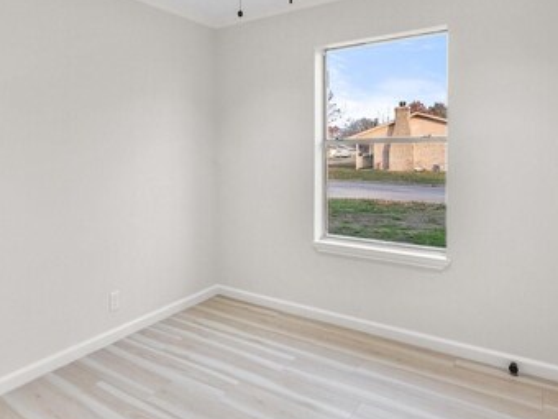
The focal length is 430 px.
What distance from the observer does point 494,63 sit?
2.90m

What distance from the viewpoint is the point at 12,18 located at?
2188 mm

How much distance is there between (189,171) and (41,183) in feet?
4.77

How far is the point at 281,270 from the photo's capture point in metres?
3.87

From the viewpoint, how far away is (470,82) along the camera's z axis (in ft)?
9.79

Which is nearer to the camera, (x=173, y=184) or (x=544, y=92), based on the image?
(x=544, y=92)

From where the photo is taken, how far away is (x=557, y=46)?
2737mm

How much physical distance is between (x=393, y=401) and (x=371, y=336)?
0.84 metres

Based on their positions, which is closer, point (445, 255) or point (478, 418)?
point (478, 418)

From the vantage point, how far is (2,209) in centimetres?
229

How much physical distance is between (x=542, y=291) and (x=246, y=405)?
6.27ft

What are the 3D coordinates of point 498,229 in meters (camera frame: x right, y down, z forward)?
(1.36, 0.09, 3.05)

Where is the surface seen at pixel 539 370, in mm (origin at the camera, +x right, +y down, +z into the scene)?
(1529, 942, 3052)

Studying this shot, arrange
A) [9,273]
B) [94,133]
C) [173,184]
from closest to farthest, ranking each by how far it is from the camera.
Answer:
[9,273]
[94,133]
[173,184]

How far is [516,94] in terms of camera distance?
2872mm

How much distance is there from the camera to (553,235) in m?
2.90

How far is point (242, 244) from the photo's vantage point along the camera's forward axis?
405 centimetres

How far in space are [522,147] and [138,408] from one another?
109 inches

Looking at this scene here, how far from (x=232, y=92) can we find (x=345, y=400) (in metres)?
2.62

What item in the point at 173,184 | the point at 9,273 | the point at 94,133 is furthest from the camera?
the point at 173,184

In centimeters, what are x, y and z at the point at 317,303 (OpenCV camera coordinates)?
(27, 74, 375)

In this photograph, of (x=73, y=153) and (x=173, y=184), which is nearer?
(x=73, y=153)

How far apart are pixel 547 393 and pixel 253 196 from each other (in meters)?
2.34
